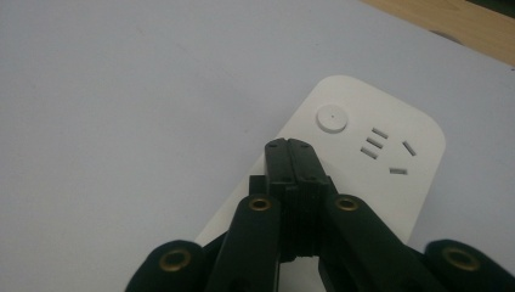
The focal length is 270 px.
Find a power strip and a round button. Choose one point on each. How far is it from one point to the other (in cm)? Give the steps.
Power strip: pixel (375, 140), depth ≈ 12.1 cm
Round button: pixel (332, 116), depth ≈ 12.5 cm
Difference in the image plane ≈ 2.2 cm
Depth difference = 12.5 − 12.1 = 0.4 cm
Distance = √(difference in the image plane² + depth difference²) = √(2.2² + 0.4²) = 2.2 cm
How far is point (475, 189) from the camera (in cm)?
14.6
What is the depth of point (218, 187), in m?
0.141
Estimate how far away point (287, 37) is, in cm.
19.7
